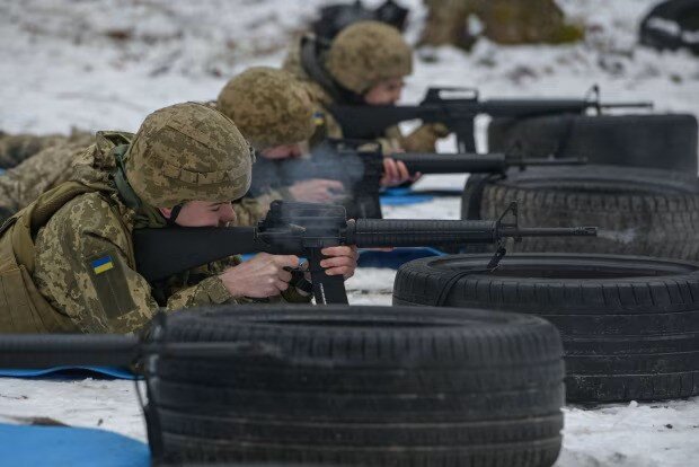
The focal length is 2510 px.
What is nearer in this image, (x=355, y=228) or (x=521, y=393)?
(x=521, y=393)

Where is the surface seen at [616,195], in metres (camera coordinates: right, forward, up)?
(1.26, 11.81, 0.18)

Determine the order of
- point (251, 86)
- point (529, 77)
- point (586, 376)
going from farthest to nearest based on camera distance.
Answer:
point (529, 77) → point (251, 86) → point (586, 376)

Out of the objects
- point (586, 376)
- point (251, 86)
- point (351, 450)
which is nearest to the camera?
point (351, 450)

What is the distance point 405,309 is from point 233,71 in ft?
75.6

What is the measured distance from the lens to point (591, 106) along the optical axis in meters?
18.6

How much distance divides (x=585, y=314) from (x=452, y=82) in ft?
68.0

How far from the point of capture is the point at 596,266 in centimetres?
930

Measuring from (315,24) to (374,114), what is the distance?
6.54 metres

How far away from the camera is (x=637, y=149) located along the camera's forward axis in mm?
16781

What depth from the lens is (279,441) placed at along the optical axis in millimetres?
5462

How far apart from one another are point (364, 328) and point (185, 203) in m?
2.40

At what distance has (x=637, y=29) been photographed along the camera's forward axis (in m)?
31.6

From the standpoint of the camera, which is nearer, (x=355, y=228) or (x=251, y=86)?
(x=355, y=228)

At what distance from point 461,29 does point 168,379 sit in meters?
25.3

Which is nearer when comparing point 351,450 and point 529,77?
point 351,450

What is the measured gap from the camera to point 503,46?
99.6 feet

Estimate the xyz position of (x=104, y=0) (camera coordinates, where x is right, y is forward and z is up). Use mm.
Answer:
(-3261, 33315, 3096)

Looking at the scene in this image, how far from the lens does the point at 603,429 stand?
711 centimetres

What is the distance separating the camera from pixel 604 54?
30.5 m

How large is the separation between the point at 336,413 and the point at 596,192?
327 inches

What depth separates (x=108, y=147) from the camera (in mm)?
8391

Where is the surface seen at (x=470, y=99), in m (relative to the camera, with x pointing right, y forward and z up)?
(0.87, 18.03, 0.96)
